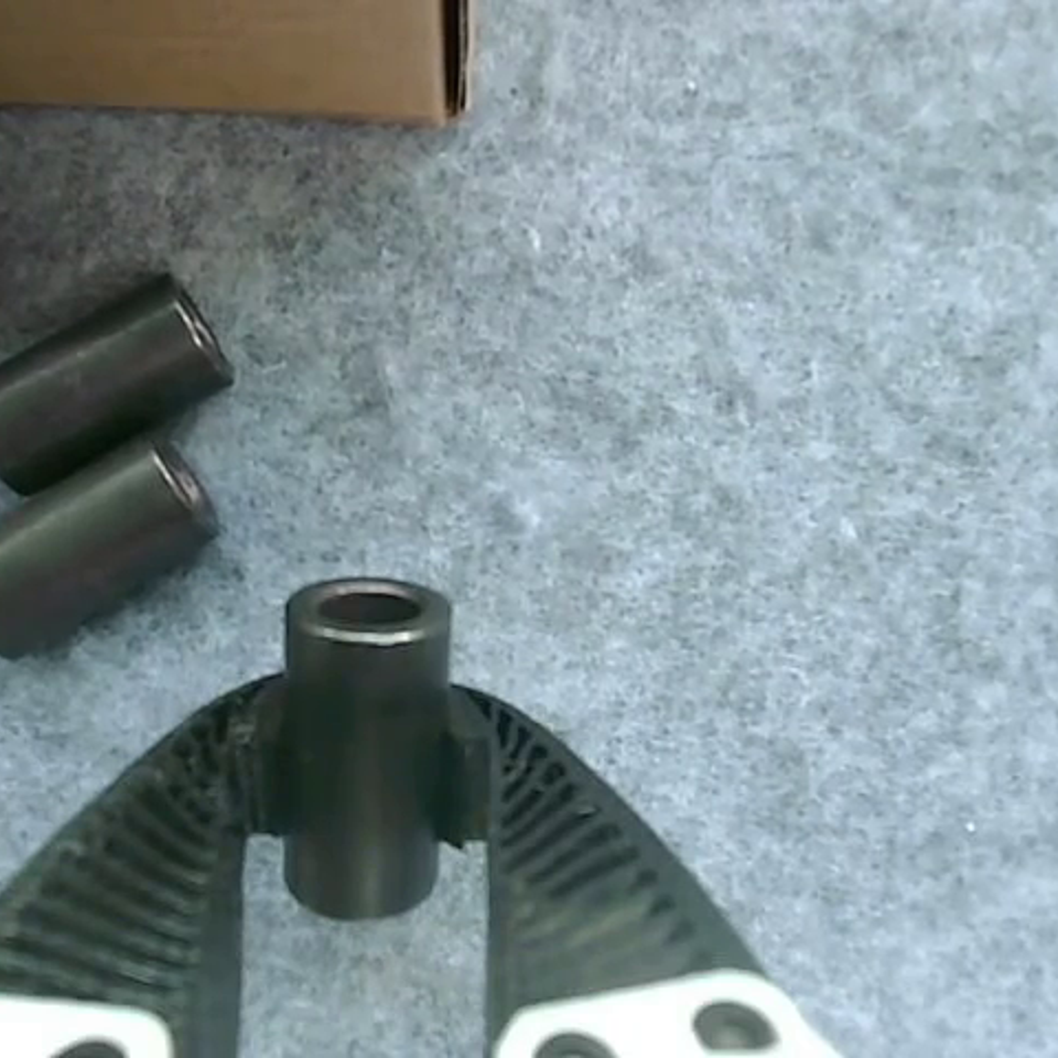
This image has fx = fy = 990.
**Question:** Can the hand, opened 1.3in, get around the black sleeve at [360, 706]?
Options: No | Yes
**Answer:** Yes

